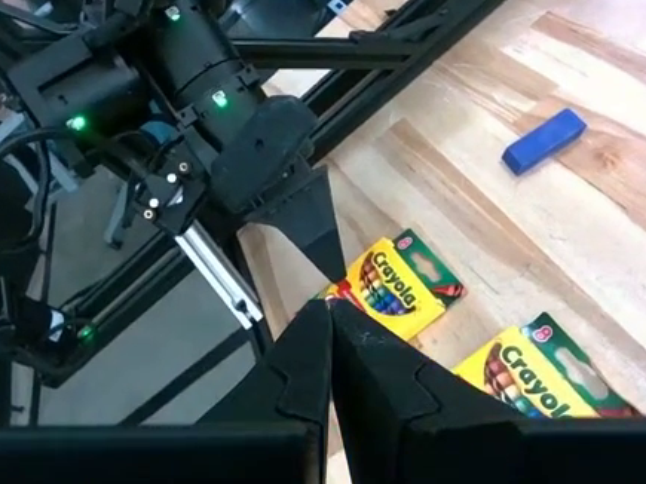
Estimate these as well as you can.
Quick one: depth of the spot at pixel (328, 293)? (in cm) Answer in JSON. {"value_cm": 35.9}
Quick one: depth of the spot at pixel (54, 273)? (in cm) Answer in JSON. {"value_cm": 256.7}
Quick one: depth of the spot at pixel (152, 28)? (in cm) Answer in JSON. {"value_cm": 28.9}
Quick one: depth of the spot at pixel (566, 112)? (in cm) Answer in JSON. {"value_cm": 32.3}
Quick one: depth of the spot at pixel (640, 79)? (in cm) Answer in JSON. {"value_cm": 31.2}
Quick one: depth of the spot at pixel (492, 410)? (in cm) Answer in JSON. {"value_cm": 6.2}
